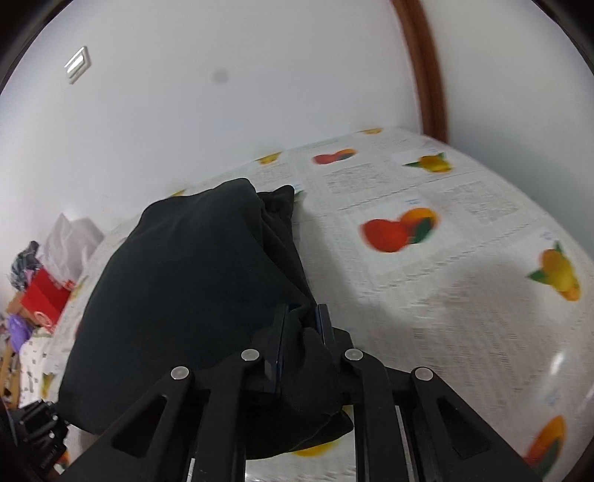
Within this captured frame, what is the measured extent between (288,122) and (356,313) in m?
0.449

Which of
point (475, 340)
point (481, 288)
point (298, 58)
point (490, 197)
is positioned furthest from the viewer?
point (298, 58)

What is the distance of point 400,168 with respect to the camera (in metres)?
0.302

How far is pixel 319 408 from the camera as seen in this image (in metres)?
0.064

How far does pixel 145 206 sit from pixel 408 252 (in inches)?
24.55

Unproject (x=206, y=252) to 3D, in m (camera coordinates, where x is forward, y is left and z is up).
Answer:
(0.153, 0.066, 0.000)

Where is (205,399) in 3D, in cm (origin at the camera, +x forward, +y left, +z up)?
(6.2, 3.3, -5.0)

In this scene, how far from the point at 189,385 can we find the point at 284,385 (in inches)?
1.26

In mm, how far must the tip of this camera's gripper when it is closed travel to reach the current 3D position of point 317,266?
82

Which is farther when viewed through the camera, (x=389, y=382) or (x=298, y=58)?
(x=298, y=58)

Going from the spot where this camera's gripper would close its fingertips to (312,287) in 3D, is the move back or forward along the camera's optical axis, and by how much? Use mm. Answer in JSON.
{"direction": "forward", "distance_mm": 60}

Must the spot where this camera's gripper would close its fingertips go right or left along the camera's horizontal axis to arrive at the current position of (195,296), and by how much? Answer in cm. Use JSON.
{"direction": "left", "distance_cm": 7.1}

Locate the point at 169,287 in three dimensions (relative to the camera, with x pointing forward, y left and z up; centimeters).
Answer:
(14.2, 9.1, -2.4)

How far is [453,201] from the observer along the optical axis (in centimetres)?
21.9

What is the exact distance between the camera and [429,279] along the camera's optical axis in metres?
0.161

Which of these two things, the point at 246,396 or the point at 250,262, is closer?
the point at 246,396

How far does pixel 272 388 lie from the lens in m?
0.065

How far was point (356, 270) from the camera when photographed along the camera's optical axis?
7.48 inches

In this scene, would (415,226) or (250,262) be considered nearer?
(250,262)

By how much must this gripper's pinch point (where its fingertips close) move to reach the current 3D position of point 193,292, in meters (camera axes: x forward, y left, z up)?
(0.011, 0.073, 0.010)

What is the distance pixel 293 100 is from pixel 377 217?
0.363 m

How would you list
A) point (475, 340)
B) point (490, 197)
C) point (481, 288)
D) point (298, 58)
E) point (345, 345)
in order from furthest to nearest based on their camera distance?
point (298, 58), point (490, 197), point (481, 288), point (475, 340), point (345, 345)

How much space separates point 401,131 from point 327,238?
1.260 ft

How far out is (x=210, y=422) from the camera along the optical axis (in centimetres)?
4.6

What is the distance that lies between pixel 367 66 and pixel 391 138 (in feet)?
0.621

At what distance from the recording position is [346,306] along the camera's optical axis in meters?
0.167

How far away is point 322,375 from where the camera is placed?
73 mm
